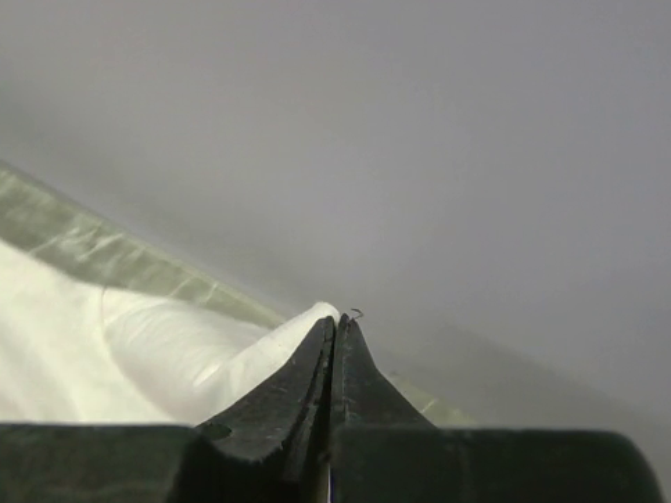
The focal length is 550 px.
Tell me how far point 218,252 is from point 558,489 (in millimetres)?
345

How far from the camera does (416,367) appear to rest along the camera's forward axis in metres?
0.342

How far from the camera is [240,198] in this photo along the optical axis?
0.985ft

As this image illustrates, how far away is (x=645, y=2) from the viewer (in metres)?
0.138

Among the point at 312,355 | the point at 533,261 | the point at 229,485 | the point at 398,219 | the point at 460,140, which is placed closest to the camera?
the point at 229,485

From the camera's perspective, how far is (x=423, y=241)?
9.80 inches

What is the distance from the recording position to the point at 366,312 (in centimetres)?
32.1

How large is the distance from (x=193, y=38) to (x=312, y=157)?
6.9cm

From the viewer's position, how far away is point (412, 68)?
7.28 inches

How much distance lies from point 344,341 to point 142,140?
22.7cm

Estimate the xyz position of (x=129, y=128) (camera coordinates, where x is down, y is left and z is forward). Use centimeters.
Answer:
(-6.7, 11.3, 30.4)

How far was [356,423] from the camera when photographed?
80 millimetres

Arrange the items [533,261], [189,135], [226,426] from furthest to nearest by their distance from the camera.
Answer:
[189,135] → [533,261] → [226,426]

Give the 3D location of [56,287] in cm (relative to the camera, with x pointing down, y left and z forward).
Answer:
(2.7, 21.0, 41.6)

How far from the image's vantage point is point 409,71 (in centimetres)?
18.6

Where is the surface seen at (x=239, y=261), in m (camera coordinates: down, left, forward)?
(0.006, 0.063, 0.358)

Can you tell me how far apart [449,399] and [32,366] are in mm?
289

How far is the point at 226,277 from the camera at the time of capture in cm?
38.9

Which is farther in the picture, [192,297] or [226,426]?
[192,297]

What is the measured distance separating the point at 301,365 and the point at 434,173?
5.05 inches

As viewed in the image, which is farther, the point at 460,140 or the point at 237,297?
the point at 237,297

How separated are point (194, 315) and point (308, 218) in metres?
0.148
